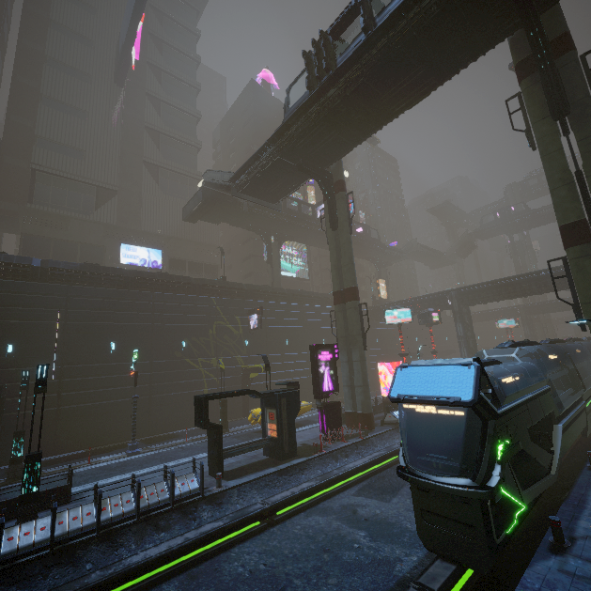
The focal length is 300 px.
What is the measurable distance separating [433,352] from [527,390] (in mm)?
23431

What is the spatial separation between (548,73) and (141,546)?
25.6 m

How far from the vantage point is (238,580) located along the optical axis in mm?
8908

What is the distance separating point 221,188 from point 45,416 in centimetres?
2277

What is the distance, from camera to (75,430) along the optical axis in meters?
21.4

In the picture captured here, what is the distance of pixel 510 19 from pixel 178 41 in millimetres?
59329

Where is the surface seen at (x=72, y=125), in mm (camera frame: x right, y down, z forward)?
(-29009, -22182, 39018)

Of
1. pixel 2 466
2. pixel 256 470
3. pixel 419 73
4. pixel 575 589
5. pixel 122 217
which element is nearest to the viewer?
pixel 575 589

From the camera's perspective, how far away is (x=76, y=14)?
139ft

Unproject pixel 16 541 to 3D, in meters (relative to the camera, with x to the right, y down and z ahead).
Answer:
(-8.36, 7.38, 8.99)

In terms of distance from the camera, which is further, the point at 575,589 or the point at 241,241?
the point at 241,241

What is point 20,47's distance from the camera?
3959cm

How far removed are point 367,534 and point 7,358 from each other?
2396cm

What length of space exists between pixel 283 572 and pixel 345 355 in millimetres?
14683

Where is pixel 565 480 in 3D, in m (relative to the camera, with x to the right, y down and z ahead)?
(11.87, 8.14, 13.29)

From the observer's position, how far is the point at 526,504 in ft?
30.1

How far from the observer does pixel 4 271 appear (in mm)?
20940

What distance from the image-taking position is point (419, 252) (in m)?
65.9

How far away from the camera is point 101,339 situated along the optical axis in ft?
77.3

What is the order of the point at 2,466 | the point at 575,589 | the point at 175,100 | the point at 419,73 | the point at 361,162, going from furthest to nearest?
the point at 361,162, the point at 175,100, the point at 2,466, the point at 419,73, the point at 575,589

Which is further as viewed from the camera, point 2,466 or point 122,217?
point 122,217

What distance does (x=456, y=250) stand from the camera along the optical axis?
70.8m

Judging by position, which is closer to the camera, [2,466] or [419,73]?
[419,73]
